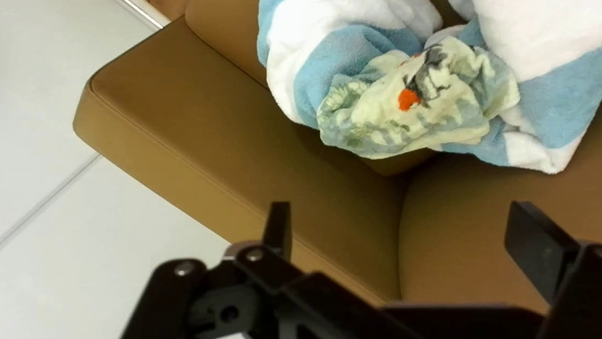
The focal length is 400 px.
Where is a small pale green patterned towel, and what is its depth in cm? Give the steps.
Pixel: (420, 102)
Edge pixels: (318, 124), (513, 78)
Size in pixels = √((513 − 318)² + (124 − 78)²) = 200 px
True size ≈ 20.9 cm
Depth = focal length × true size ÷ size in pixels = 400 × 20.9 ÷ 200 = 41.8 cm
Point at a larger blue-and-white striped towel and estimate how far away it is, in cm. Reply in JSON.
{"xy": [359, 55], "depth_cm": 45.1}
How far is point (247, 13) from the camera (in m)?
0.617
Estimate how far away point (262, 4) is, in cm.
53.9
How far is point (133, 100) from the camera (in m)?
0.530
